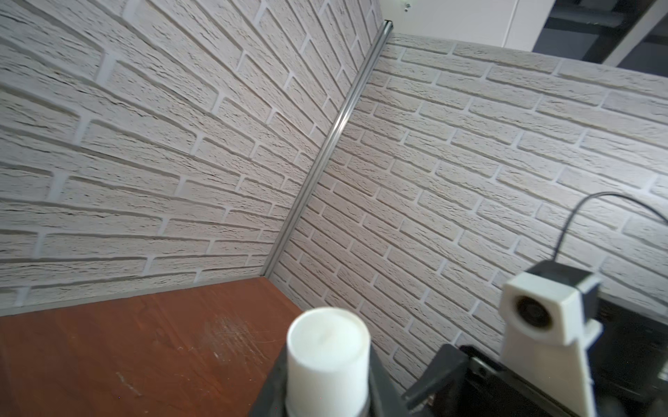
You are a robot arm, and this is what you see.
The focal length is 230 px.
Q: please estimate depth for the surface at 541,210
A: Close to 58.7 cm.
Q: Based on this photo, what's the distance between the surface at 420,60 and the surface at 549,75?
A: The distance is about 33.8 cm.
Q: Where along the depth axis is the surface at 549,75, counting from the camera?
A: 60.6 cm from the camera.
